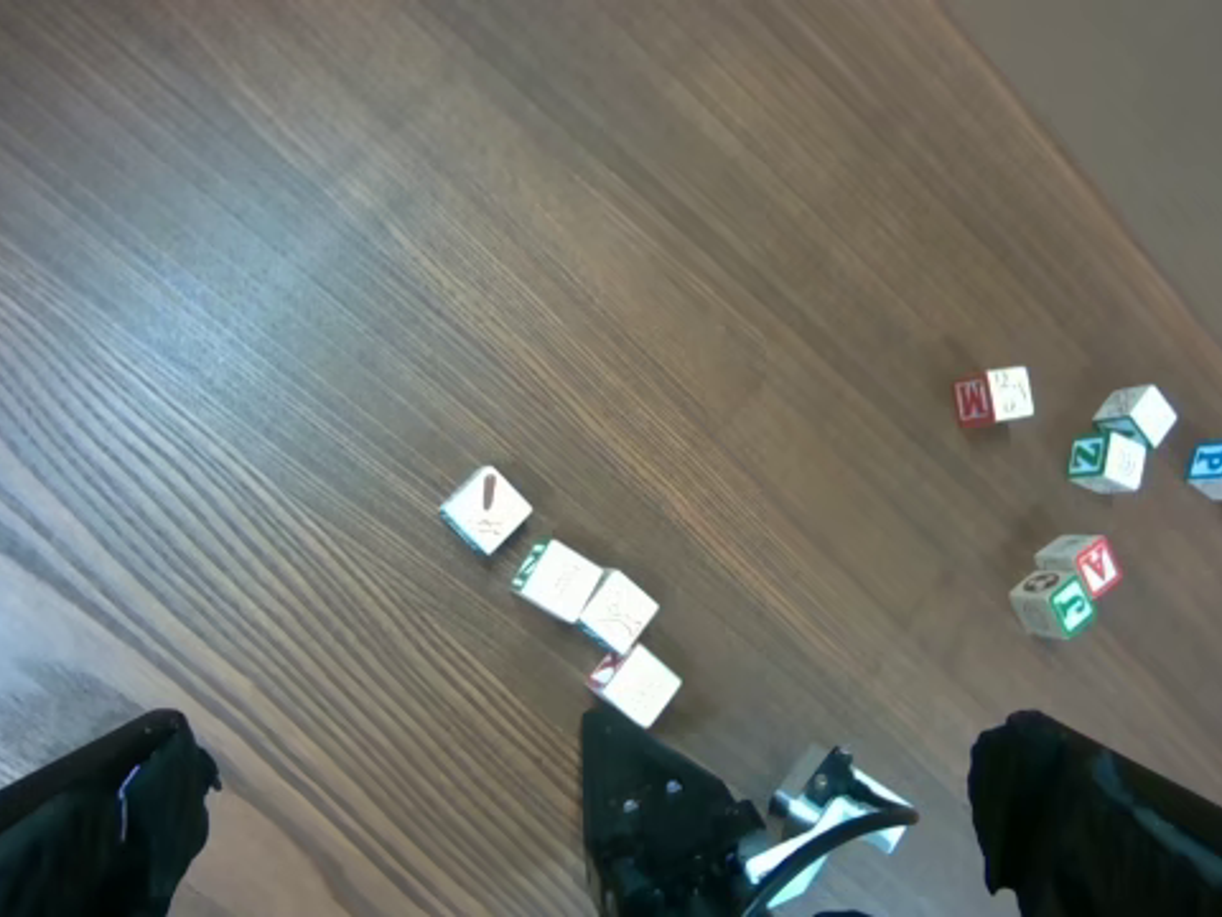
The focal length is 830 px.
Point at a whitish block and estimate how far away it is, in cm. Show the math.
Pixel: (635, 683)
Edge pixels: (607, 659), (663, 707)
Size in pixels = √((663 − 607)² + (707 − 659)²) = 74 px
Actual size ≈ 3.6 cm
Depth = focal length × actual size / size in pixels = 830 × 3.6 / 74 = 40.4 cm
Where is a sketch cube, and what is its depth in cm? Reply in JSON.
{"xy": [1139, 416], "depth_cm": 51.7}
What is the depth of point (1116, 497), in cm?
54.4
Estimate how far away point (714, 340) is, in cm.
46.0
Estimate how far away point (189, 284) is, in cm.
37.8
